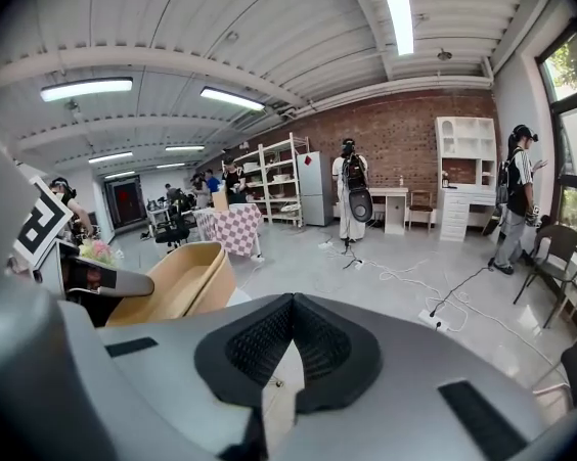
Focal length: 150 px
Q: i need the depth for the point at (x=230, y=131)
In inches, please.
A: ~148.8in
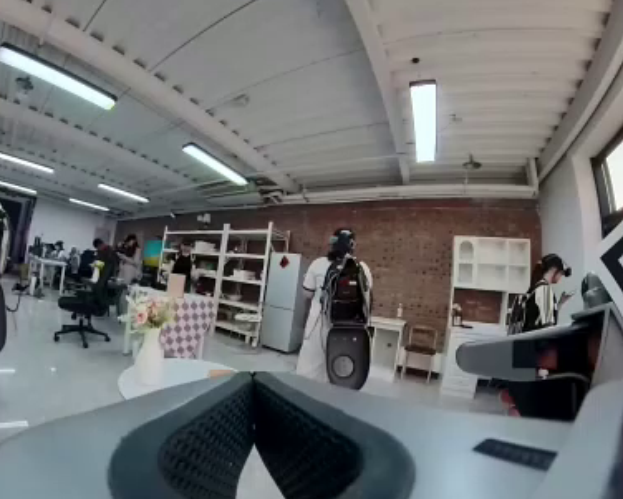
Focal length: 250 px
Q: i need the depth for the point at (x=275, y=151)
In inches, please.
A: ~130.7in
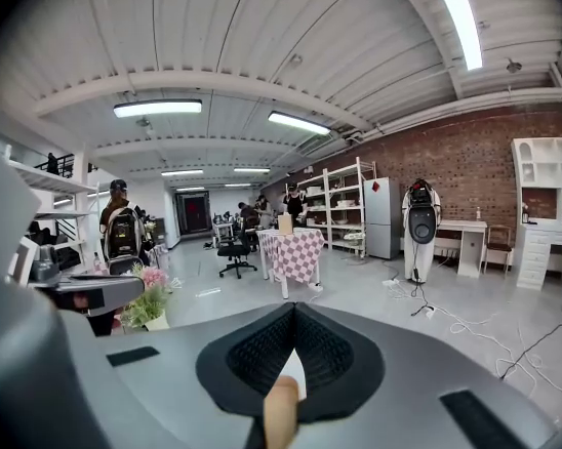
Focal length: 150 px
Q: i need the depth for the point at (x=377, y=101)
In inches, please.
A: ~75.8in
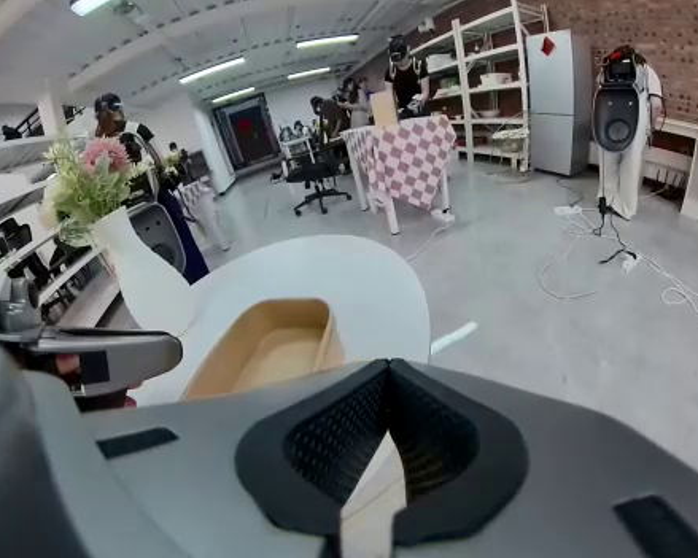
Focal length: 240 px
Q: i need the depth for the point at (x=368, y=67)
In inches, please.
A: ~185.0in
